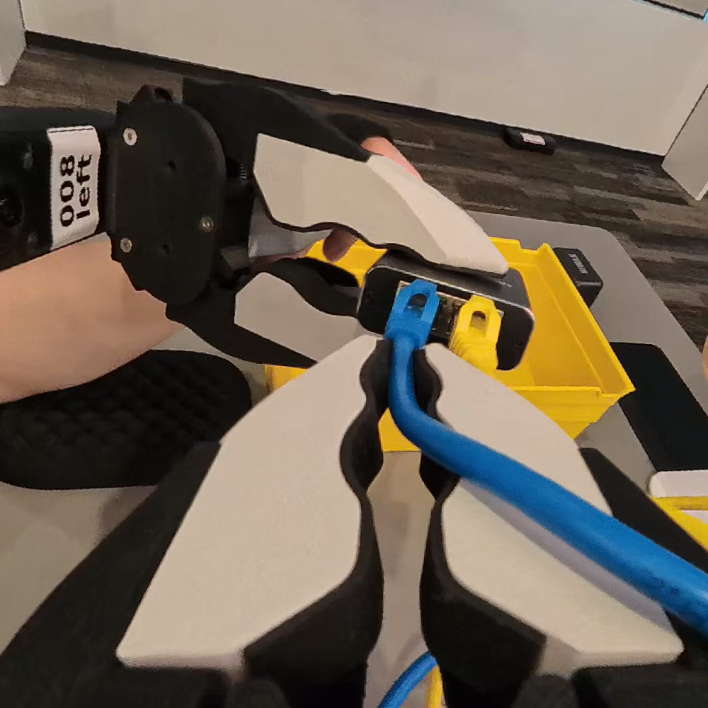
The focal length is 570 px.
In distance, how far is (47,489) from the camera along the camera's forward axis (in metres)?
0.418

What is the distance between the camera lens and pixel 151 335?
0.399 metres

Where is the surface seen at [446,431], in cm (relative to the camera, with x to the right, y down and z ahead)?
(1.6, 1.3, 9.2)

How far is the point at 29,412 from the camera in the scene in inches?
17.36

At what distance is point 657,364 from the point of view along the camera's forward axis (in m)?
0.660

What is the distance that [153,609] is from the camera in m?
0.070

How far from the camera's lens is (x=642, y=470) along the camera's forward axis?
0.534m

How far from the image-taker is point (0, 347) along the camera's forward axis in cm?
39.4

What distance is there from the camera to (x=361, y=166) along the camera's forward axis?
18.3cm

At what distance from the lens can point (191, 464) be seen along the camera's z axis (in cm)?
9.3
